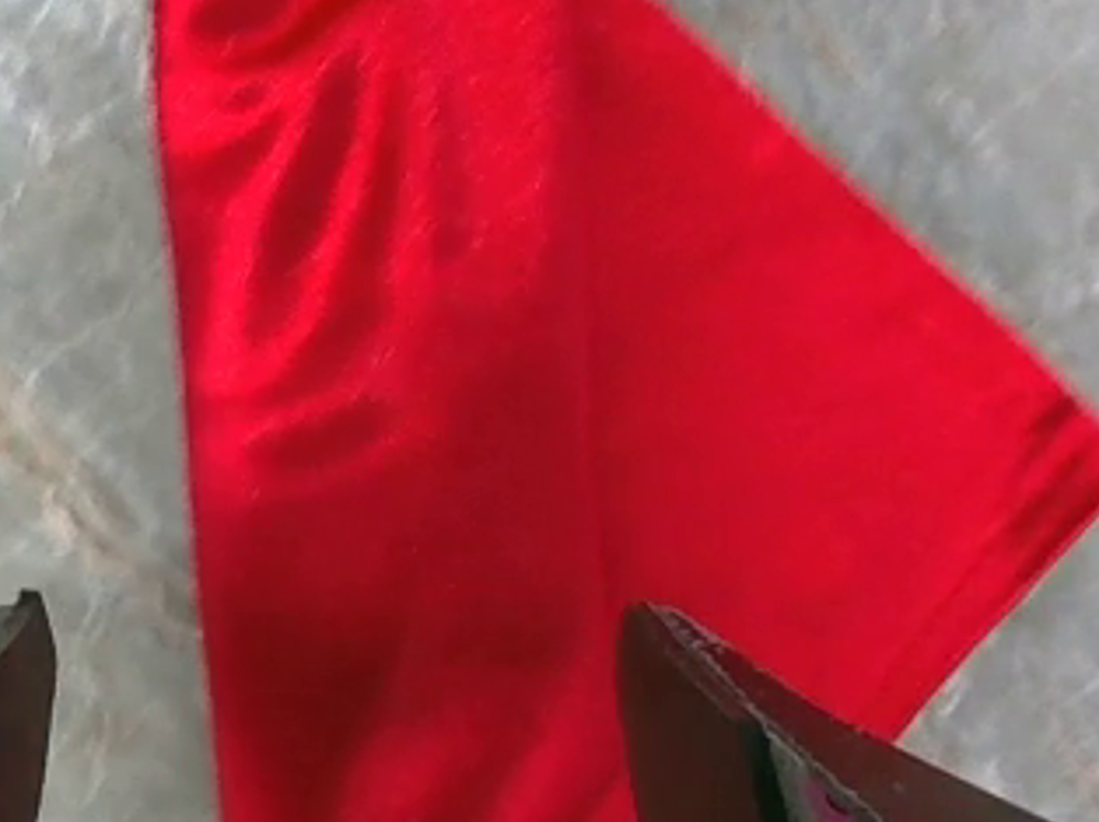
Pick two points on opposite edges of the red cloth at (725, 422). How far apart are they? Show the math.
True size ≈ 12.8 cm
Edge pixels: (190, 465), (1065, 395)
Size in the image = √((1065 - 190)² + (465 - 395)²) = 878 px
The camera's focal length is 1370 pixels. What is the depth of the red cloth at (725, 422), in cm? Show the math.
Distance = focal length × true size / size in the image = 1370 × 12.8 / 878 = 20.0 cm
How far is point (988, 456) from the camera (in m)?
0.201
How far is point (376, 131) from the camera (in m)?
0.177
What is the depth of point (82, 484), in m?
0.186
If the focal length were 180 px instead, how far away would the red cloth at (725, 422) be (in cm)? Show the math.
Distance = focal length × true size / size in the image = 180 × 12.8 / 878 = 2.6 cm
